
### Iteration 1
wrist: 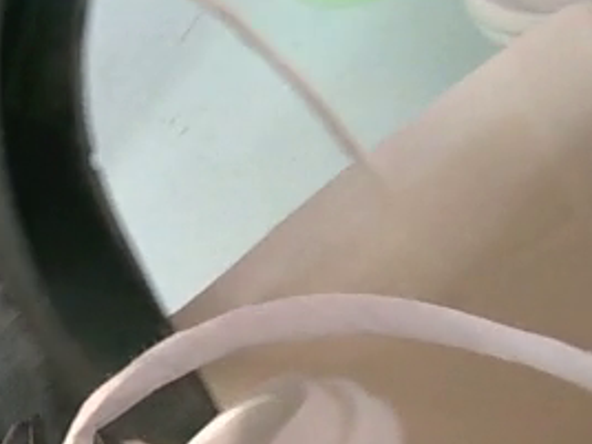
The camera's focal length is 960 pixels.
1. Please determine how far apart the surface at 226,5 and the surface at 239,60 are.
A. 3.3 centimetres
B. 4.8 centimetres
B
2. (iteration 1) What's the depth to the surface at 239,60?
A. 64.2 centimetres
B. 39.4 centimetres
A

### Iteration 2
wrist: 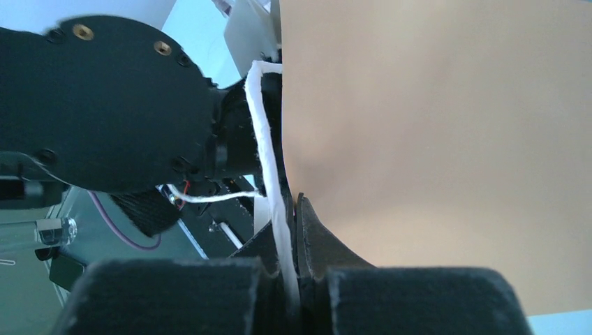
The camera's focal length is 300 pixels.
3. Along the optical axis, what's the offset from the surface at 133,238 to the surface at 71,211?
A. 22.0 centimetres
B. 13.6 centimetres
B
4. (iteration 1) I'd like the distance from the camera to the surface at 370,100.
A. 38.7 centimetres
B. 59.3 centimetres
B

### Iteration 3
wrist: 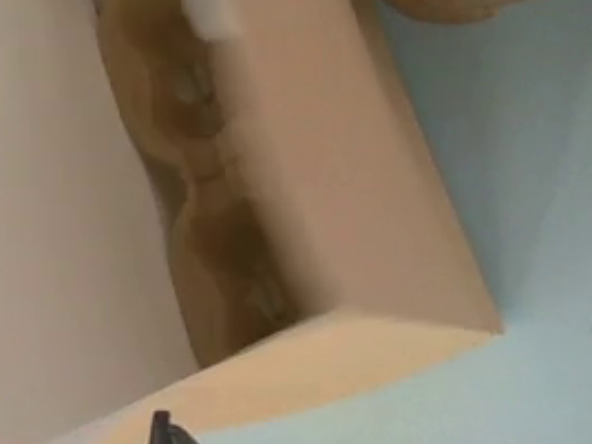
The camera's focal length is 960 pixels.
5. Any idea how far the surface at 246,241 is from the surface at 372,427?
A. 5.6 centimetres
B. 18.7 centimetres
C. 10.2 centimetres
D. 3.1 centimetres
C
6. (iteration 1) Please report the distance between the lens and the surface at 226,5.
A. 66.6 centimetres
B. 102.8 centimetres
A
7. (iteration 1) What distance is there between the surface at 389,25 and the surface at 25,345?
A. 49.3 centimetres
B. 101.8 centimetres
A
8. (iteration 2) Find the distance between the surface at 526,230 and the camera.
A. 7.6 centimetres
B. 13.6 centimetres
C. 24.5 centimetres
C
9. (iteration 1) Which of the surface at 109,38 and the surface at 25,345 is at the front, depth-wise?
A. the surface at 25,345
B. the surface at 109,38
A
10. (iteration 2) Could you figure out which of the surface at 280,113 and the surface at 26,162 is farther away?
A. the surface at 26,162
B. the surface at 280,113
B
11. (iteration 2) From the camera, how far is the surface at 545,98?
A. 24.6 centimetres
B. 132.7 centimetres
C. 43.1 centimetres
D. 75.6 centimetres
A
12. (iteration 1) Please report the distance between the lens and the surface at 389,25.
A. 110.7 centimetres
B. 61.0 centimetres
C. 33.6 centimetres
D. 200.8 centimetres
B
